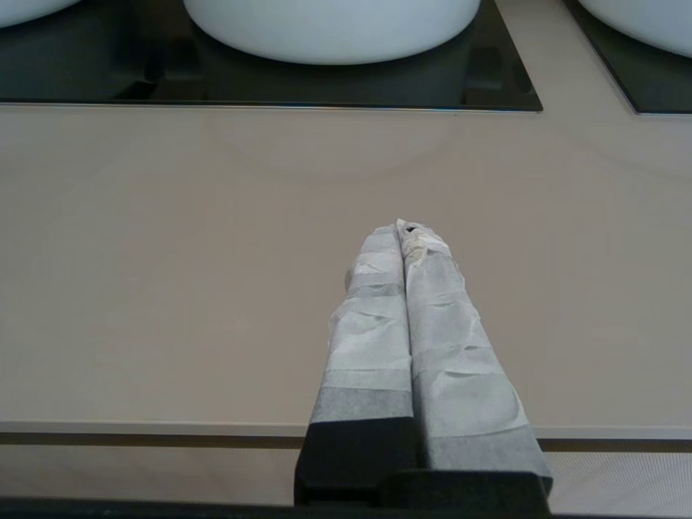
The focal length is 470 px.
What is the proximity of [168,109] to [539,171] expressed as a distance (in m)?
0.298

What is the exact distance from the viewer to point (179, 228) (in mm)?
303

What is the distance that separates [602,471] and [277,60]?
402 mm

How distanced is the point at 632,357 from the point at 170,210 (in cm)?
29.3

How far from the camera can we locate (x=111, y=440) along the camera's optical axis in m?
0.221

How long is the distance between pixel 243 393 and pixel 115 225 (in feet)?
0.498

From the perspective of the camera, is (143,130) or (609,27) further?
(609,27)

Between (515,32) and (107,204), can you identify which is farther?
(515,32)

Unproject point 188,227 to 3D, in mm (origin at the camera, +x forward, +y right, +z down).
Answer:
(304, -102, -21)

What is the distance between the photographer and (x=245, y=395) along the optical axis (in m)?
0.232

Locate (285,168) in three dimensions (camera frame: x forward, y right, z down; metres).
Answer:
(0.338, -0.043, -0.066)

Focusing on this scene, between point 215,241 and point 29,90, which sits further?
point 29,90

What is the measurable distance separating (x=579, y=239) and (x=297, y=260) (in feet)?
0.592

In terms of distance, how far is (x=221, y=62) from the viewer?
0.429m

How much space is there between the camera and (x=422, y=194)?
1.047ft

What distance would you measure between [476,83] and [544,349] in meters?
0.259

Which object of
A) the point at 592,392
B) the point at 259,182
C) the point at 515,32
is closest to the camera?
the point at 592,392

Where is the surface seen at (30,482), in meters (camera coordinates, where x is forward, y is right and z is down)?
(0.218, -0.146, 0.104)

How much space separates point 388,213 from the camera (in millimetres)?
309

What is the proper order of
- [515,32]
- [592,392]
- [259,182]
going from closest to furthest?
[592,392], [259,182], [515,32]

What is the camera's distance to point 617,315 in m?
0.257

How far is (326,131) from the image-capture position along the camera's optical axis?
1.195 ft

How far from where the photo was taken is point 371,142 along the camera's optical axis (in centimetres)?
35.6
